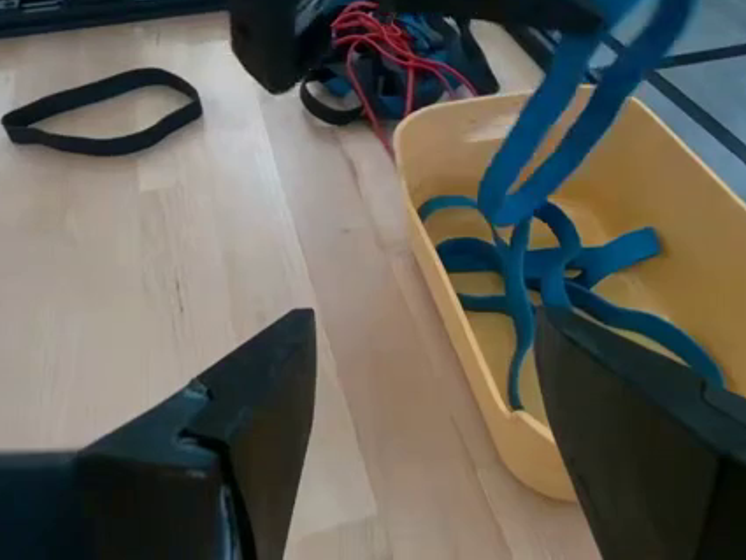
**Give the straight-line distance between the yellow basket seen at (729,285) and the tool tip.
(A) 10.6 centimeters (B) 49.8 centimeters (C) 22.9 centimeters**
(C) 22.9 centimeters

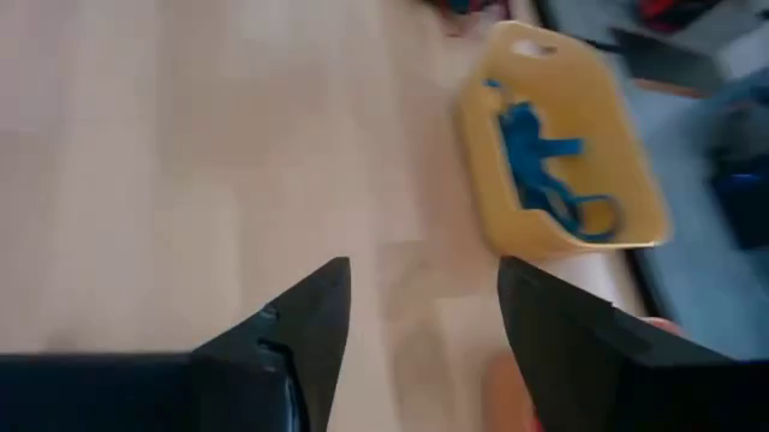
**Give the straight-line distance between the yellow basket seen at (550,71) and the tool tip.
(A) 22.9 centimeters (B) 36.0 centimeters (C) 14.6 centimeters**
(B) 36.0 centimeters

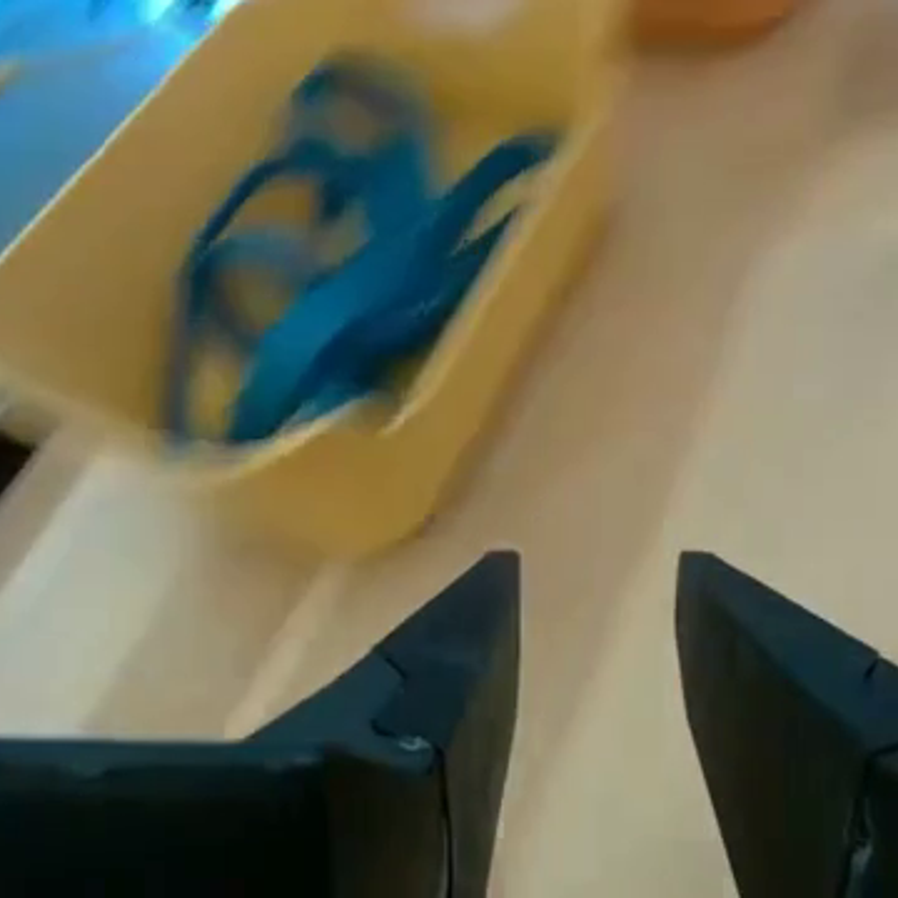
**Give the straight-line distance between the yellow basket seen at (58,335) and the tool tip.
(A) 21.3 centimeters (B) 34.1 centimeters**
(A) 21.3 centimeters

